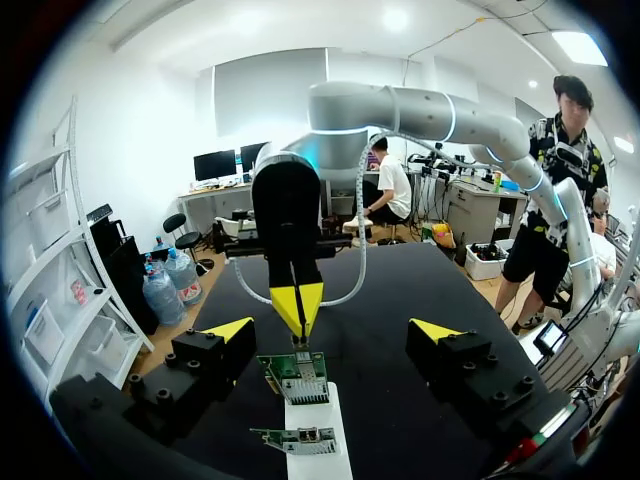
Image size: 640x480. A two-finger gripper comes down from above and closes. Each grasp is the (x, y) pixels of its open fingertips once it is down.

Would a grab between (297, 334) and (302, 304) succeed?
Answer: No

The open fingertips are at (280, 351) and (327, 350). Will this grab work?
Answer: Yes

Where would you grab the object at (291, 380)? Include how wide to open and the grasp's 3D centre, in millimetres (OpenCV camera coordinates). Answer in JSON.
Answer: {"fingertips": [[270, 354], [338, 357]], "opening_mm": 62, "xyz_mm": [-24, 100, 169]}

